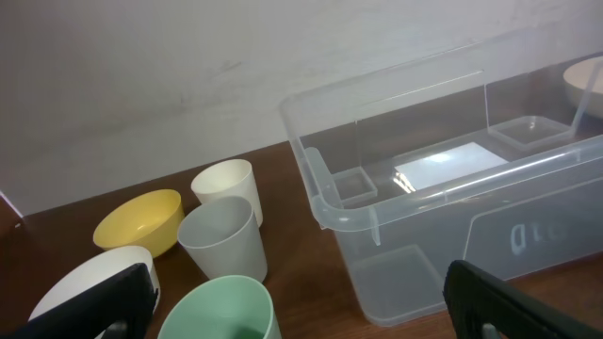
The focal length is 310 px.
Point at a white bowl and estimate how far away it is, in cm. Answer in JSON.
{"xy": [577, 74], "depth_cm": 37.6}
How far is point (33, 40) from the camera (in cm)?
50.6
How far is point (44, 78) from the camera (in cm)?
53.2
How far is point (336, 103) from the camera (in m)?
0.400
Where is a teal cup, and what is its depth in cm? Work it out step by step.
Location: (224, 311)
Edges: (174, 307), (272, 307)
Size in the image = 272 - 174 = 98 px
True size ≈ 7.0 cm
Depth = focal length * true size / size in the image = 310 * 7.0 / 98 = 22.1 cm
